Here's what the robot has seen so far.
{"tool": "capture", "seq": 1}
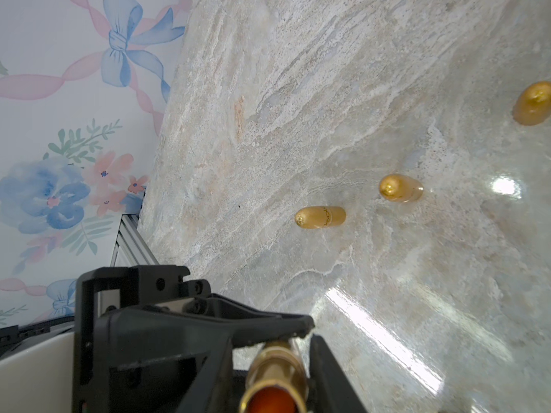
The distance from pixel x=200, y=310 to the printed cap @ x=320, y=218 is 12.1 centimeters.
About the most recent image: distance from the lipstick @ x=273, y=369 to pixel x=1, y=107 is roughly 53.5 centimeters
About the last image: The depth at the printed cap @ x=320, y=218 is 22.1 centimeters.
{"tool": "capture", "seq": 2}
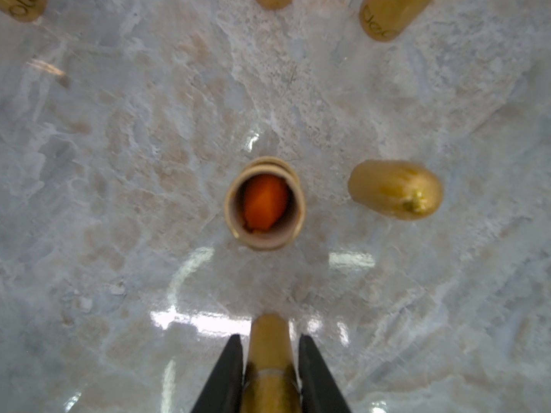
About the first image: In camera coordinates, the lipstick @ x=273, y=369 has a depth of 7.7 centimeters.
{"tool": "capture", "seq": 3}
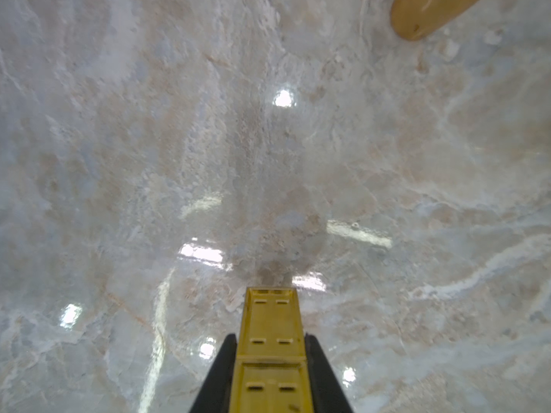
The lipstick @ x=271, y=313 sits 9.9 centimeters from the camera.
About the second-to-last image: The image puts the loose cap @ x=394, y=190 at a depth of 8.0 centimeters.
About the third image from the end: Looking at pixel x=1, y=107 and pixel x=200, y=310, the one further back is pixel x=1, y=107.
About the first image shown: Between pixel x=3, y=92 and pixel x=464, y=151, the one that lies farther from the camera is pixel x=3, y=92.
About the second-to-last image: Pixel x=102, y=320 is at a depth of 11.9 centimeters.
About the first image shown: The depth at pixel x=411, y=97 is 22.4 centimeters.
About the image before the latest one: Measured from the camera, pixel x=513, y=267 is 11.8 centimeters away.
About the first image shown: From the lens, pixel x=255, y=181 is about 34.2 centimeters away.
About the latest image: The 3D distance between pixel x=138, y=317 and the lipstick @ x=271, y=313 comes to 7.9 centimeters.
